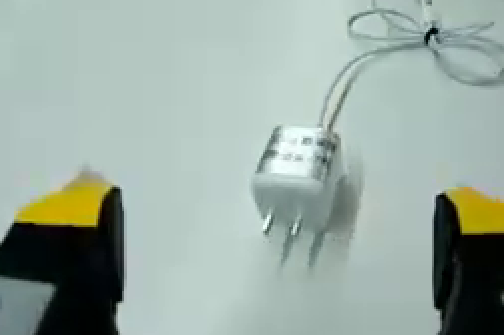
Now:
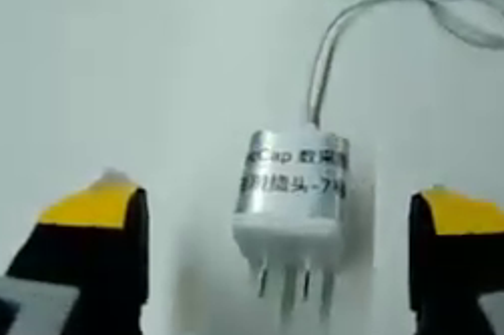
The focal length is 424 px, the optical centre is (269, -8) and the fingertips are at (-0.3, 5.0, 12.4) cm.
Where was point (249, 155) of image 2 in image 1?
[271, 140]
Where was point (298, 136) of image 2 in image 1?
[307, 130]
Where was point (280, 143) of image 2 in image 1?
[292, 133]
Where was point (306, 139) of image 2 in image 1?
[311, 132]
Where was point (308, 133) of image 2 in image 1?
[315, 130]
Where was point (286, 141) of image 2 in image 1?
[296, 132]
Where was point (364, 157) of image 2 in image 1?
[356, 160]
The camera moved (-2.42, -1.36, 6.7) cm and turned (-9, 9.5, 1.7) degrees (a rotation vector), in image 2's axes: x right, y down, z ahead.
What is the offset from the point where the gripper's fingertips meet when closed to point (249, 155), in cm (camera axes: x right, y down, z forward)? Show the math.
Same point in image 1: (271, 140)
Lens distortion: small
Without the rotation = (271, 140) rotated by (9, -9.5, -1.7) degrees = (205, 71)
Shift in y = 71 - 155 = -84 px
Pixels from centre = 71 - (-8) = 79 px
Depth = (focal length · move down - pixels from centre · move ahead) / shift = (424 · (-1.36) - 79 · 6.7) / (-84) = (-576.64 - 529.3) / (-84) = -1105.94 / (-84) = 13.2 cm
Right of the camera ≈ -0.6 cm
Down from the camera ≈ 5.4 cm
Offset = (right, down, depth) - fingertips = (-0.6, 5.4, 13.2) - (-0.3, 5.0, 12.4) = (-0.3, 0.4, 0.8) cm
Between the fingers? maybe
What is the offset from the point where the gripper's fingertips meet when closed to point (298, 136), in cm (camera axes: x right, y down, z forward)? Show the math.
Same point in image 1: (307, 130)
Lens distortion: small
Without the rotation = (307, 130) rotated by (9, -9.5, -1.7) degrees = (239, 59)
Shift in y = 59 - 136 = -77 px
Pixels from centre = 59 - (-8) = 67 px
Depth = (focal length · move down - pixels from centre · move ahead) / shift = (424 · (-1.36) - 67 · 6.7) / (-77) = (-576.64 - 448.9) / (-77) = -1025.54 / (-77) = 13.3 cm
Right of the camera ≈ 1.0 cm
Down from the camera ≈ 4.8 cm
Offset = (right, down, depth) - fingertips = (1.0, 4.8, 13.3) - (-0.3, 5.0, 12.4) = (1.3, -0.2, 0.9) cm
Between the fingers? maybe
